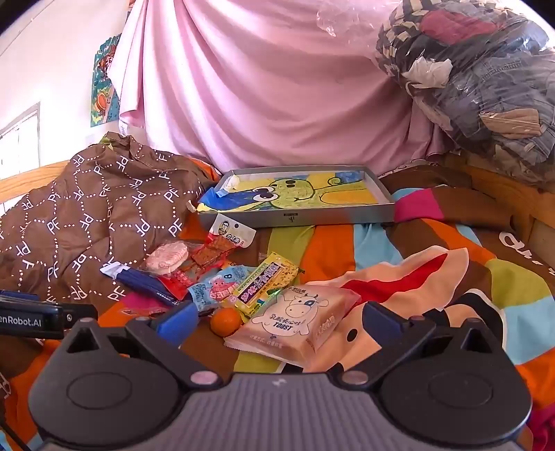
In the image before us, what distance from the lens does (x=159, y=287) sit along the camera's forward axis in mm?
347

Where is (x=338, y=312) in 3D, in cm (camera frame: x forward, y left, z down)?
(27.8, -6.5, 8.0)

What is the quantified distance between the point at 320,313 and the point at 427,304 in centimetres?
12.3

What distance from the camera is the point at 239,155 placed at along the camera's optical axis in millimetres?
663

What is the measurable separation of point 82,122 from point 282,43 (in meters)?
0.850

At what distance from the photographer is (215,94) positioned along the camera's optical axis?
0.616 metres

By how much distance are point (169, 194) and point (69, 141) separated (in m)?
0.825

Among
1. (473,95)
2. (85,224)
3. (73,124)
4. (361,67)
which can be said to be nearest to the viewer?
(473,95)

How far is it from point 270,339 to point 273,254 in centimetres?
14.8

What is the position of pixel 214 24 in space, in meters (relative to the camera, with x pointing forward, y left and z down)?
(0.539, 0.195, -0.641)

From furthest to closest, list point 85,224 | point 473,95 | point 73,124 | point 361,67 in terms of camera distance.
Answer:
point 73,124
point 361,67
point 85,224
point 473,95

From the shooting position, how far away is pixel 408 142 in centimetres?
59.6

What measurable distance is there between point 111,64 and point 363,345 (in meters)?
0.952

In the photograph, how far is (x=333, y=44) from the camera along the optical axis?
54.2 cm

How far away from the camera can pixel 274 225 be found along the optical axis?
1.455ft

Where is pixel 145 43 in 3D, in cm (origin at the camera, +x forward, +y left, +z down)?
(55.2, 43.2, -63.2)

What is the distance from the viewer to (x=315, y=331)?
0.801 feet

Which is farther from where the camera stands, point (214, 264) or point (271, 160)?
point (271, 160)

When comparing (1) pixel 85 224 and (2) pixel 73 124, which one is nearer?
(1) pixel 85 224

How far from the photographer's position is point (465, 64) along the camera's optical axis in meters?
0.280

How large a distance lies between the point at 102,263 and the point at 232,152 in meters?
0.448

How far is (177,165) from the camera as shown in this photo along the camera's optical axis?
565 millimetres

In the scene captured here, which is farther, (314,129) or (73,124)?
(73,124)
